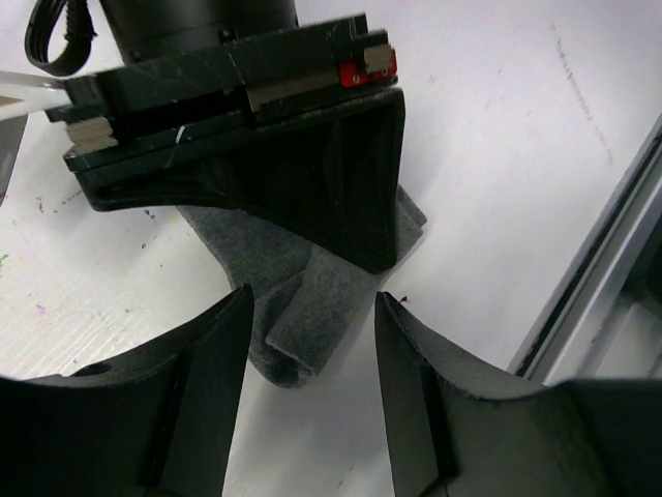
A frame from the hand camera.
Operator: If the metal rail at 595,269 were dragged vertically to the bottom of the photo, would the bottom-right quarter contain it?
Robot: Yes
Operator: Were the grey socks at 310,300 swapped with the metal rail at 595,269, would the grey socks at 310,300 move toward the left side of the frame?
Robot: No
